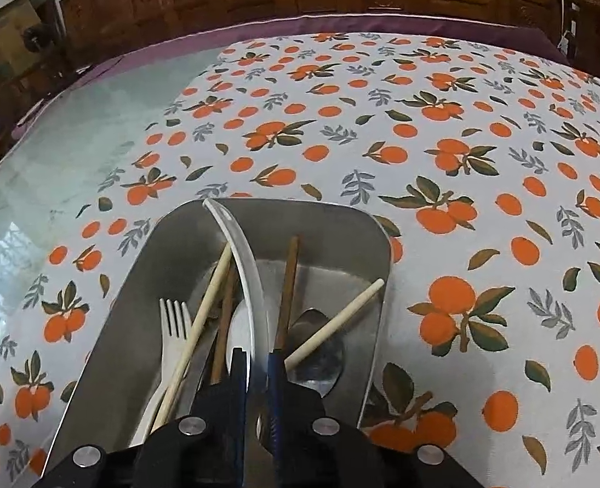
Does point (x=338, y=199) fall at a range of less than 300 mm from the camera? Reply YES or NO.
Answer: YES
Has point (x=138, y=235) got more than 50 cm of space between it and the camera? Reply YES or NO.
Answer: NO
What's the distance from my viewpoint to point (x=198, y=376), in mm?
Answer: 166 mm
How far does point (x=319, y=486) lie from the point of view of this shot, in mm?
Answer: 61 mm
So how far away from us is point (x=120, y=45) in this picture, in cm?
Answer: 122.7 cm
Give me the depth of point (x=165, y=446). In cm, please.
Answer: 6.2 cm
